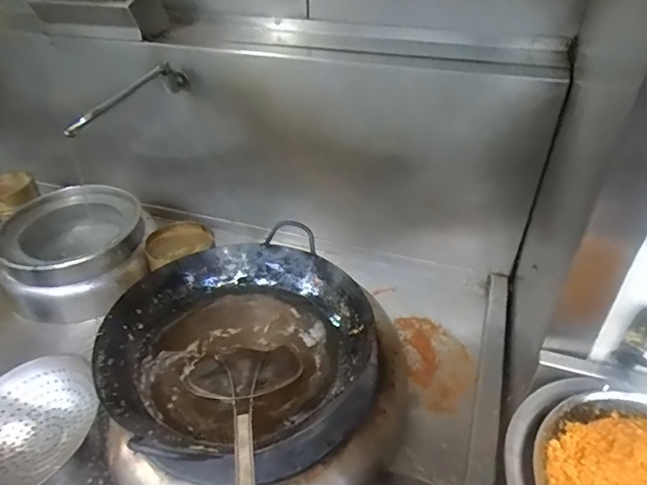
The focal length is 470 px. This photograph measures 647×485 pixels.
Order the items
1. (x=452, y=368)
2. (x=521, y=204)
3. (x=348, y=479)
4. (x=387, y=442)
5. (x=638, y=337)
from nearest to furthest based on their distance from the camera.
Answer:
(x=638, y=337) → (x=348, y=479) → (x=387, y=442) → (x=452, y=368) → (x=521, y=204)

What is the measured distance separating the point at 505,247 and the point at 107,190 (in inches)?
39.35

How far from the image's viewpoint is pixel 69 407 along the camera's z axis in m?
0.849

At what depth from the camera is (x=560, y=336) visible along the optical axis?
645 millimetres

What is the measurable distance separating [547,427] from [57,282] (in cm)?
95.7

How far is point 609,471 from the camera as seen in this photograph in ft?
1.634

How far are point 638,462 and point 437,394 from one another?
17.66 inches

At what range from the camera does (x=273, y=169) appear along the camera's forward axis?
1195 millimetres

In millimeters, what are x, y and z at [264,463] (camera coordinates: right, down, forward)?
(-86, 321, 689)

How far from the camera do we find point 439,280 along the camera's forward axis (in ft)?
3.735

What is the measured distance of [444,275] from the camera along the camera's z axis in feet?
3.738

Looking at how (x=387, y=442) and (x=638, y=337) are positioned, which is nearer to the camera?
(x=638, y=337)

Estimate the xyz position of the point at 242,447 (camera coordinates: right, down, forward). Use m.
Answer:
(-0.103, 0.263, 0.607)

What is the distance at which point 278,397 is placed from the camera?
72.2 cm

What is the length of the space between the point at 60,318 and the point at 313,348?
627mm

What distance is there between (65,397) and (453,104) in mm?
982

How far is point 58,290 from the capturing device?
3.384 feet

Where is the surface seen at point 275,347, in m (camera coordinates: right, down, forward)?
(-0.082, 0.180, 0.813)

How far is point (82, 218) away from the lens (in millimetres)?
1167

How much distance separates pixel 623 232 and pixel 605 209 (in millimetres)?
36

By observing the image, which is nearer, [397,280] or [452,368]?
[452,368]

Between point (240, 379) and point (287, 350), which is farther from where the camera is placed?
point (287, 350)

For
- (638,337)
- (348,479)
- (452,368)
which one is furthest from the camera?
(452,368)
